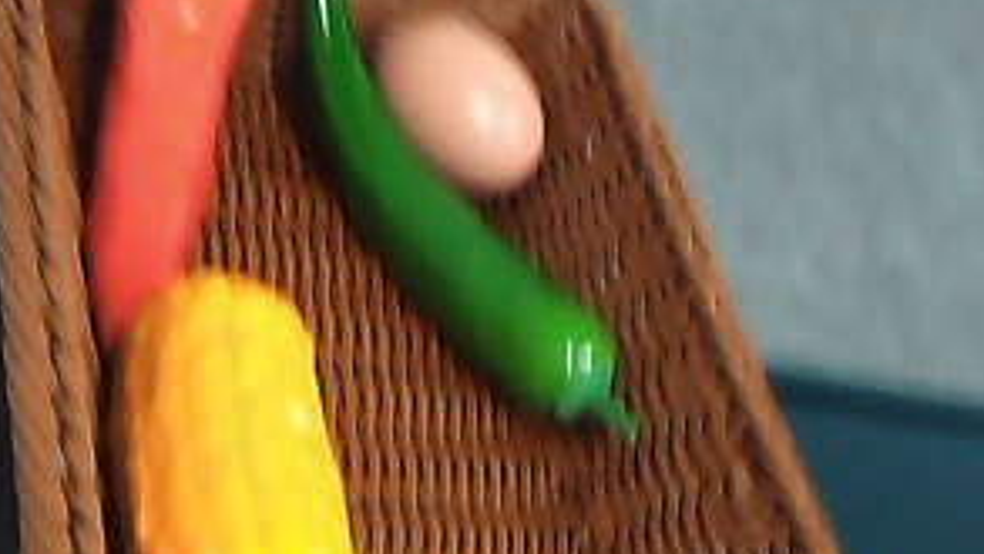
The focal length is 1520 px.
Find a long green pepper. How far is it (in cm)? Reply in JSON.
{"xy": [431, 223], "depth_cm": 42.1}
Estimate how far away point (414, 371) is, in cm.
41.8
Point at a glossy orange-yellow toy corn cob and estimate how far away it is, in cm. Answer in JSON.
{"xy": [240, 518], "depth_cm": 29.2}
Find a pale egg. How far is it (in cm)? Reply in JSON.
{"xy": [458, 102], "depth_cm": 44.3}
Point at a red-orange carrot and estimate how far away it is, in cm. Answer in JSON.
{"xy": [166, 85], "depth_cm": 37.4}
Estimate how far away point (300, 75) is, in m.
0.44
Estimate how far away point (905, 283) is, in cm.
59.1
